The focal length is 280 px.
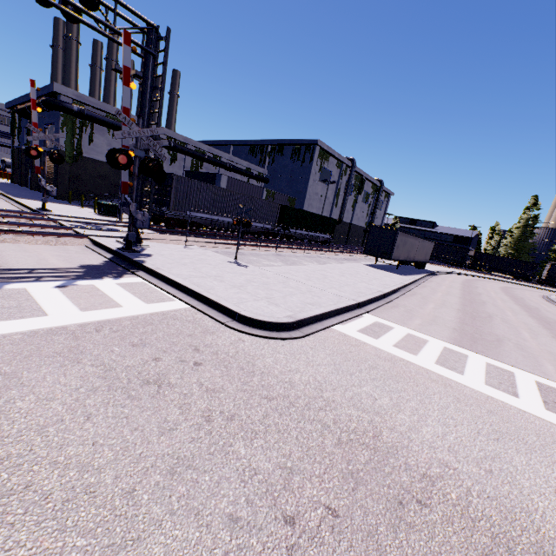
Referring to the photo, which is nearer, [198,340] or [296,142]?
[198,340]

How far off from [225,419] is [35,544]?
1974 millimetres

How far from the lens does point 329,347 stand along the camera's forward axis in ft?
21.7

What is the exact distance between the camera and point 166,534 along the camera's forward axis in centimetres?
230

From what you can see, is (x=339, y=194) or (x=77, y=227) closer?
(x=77, y=227)

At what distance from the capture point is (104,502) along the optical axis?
96.3 inches

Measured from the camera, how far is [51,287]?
6875 millimetres

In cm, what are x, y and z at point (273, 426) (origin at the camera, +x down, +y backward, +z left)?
(200, -375, 6)

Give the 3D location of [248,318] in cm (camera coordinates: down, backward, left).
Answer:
(99, -679, 73)

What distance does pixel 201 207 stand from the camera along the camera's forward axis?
2211 cm

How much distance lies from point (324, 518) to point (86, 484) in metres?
2.26

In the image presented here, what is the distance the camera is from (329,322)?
8.20m

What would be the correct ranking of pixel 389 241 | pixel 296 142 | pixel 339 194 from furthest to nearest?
pixel 339 194
pixel 296 142
pixel 389 241

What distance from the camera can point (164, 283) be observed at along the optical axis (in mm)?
8734

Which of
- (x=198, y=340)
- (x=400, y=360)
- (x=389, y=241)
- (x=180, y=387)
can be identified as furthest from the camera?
(x=389, y=241)

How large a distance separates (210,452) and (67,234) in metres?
12.9

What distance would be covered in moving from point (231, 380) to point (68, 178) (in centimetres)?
3434

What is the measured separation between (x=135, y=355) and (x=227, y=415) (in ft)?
6.72

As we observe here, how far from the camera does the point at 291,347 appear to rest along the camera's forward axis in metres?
6.25

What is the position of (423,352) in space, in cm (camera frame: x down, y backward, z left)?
(202, -757, -396)

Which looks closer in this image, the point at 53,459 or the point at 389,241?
the point at 53,459

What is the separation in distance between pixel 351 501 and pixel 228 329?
13.9 ft

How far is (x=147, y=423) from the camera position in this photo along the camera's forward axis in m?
3.38
